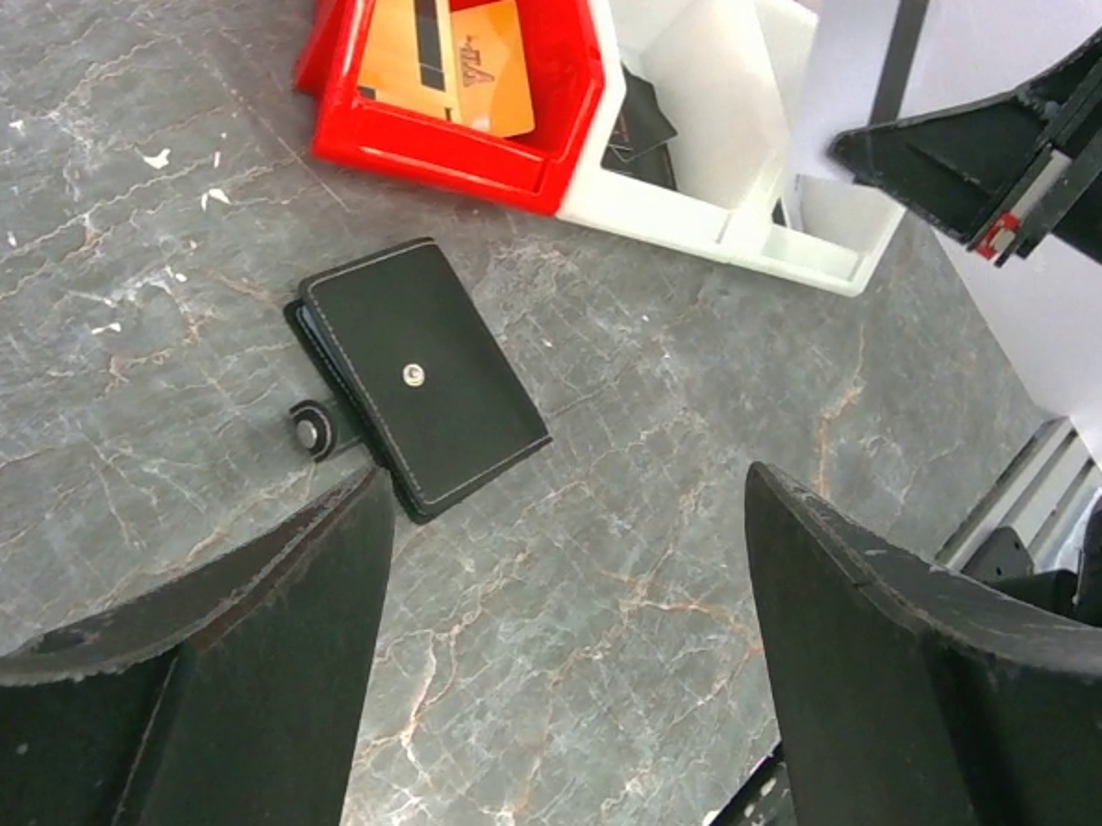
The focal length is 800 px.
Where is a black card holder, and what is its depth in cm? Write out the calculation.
Position in the image: (382, 313)
Opposite edges: (351, 264), (487, 480)
Span in pixels = sqrt((487 - 351)^2 + (480 - 264)^2) = 255 px
Real span: about 10.4 cm
Depth = focal length * real span / span in pixels = 800 * 10.4 / 255 = 32.6 cm
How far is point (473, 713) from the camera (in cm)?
30.4
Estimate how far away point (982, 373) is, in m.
0.656
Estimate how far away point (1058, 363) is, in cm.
70.4
